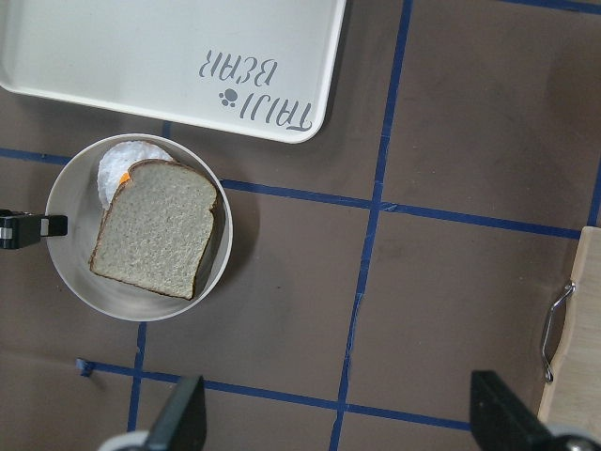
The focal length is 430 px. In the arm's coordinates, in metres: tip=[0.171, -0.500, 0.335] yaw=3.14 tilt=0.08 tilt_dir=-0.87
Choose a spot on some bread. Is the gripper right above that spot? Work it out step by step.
Bread: pixel (157, 223)
Spot straight below the gripper: (328, 266)
Error right in the picture ≈ -0.180 m
Error up in the picture ≈ 0.054 m
Picture right, in the arm's axes = (cos(yaw), sin(yaw)) = (cos(3.14), sin(3.14)) = (-1.000, 0.002)
Picture up, in the arm's axes = (-sin(yaw), cos(yaw)) = (-0.002, -1.000)
Move = error right × picture right + error up × picture up = -0.180 × (-1.000, 0.002) + 0.054 × (-0.002, -1.000) = (0.180, -0.054) m
Goal = tip + move = (0.171, -0.500) + (0.180, -0.054) = (0.351, -0.554) m
Length of the move = √(0.180² + (-0.054)²) = 0.188 m
Lined up (within 0.02 m)? 0.188 ≥ 0.02, so no
